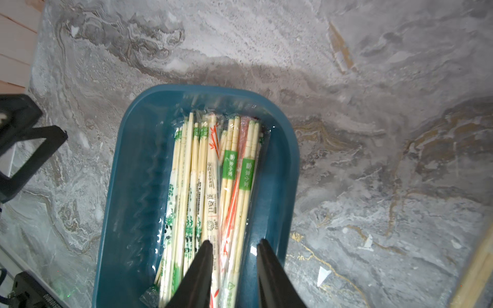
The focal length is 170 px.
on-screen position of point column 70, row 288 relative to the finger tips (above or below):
below
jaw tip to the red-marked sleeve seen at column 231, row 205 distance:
7.6 centimetres
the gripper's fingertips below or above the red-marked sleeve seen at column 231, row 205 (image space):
below
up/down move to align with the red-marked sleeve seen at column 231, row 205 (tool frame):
3.3 centimetres down
